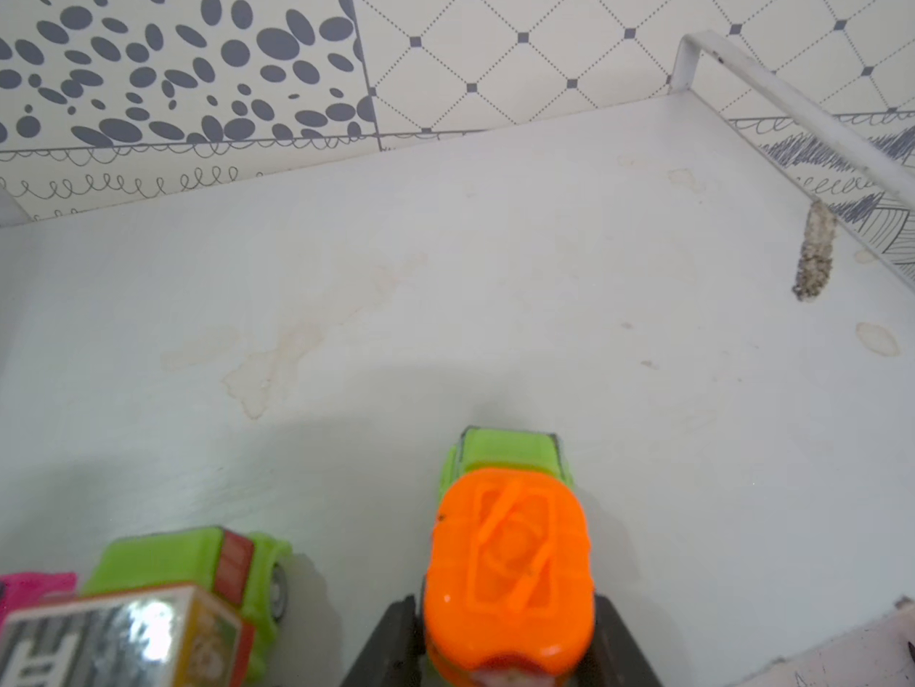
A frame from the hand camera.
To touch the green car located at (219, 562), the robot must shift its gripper 1.9 inches to the left, 0.8 inches up and 0.1 inches back.
